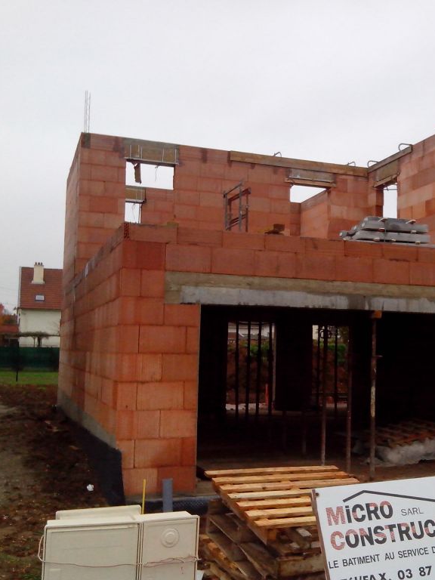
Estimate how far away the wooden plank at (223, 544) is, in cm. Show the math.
Opposite edges: (212, 530), (241, 560)
Physical size ~ 37.8 cm
Size in the image = sqrt((241 - 212)**2 + (560 - 530)**2) = 42 px
Focal length ~ 670 px
Distance from the camera = focal length * physical size / size in the image = 670 * 37.8 / 42 = 603.0 cm
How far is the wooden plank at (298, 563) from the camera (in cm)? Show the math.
Opposite edges: (277, 568), (324, 563)
Physical size ~ 37.4 cm
Size in the image = sqrt((324 - 277)**2 + (568 - 563)**2) = 47 px
Distance from the camera = focal length * physical size / size in the image = 670 * 37.4 / 47 = 533.1 cm
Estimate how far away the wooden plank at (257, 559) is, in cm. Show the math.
Opposite edges: (245, 542), (275, 579)
Physical size ~ 39.6 cm
Size in the image = sqrt((275 - 245)**2 + (579 - 542)**2) = 48 px
Distance from the camera = focal length * physical size / size in the image = 670 * 39.6 / 48 = 552.8 cm
